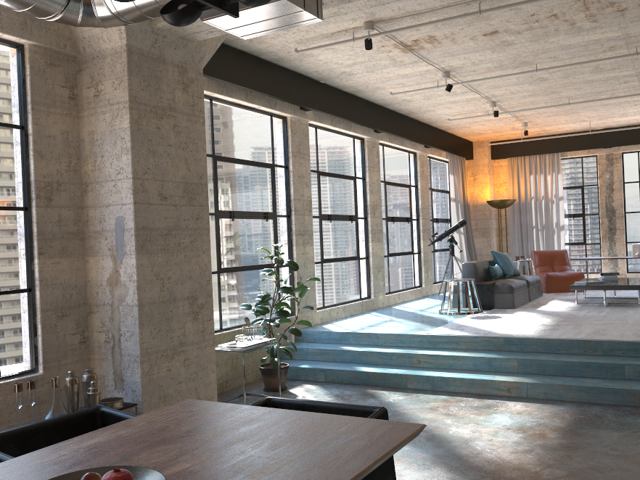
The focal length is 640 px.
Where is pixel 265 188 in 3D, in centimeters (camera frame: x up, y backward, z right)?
(62, -777, -65)

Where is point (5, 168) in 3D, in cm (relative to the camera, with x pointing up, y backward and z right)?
(53, -481, -235)

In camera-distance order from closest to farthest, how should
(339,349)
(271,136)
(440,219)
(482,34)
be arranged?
(482,34)
(339,349)
(271,136)
(440,219)

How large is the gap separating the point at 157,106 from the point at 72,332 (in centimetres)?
197

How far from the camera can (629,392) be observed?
5527 mm

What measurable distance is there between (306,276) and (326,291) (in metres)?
0.70

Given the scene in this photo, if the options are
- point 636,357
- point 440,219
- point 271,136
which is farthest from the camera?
point 440,219

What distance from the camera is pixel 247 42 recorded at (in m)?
6.74

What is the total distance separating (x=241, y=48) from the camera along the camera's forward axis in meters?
6.93

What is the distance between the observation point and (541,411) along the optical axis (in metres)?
5.50

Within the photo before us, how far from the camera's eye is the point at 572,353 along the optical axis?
641cm

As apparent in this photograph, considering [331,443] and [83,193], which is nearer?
[331,443]

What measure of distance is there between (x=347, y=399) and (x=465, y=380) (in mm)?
1165

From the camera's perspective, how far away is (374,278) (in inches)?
400

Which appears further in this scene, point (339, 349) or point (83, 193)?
point (339, 349)

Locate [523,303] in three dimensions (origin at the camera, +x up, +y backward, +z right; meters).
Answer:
(-0.96, -9.74, 3.09)

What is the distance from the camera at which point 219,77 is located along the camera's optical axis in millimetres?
6628

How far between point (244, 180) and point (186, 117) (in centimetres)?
184

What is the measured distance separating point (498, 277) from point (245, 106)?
499 cm

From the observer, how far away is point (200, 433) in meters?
2.67

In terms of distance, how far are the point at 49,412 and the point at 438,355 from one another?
387 centimetres

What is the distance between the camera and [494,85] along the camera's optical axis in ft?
29.9

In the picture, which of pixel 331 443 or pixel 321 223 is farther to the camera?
pixel 321 223
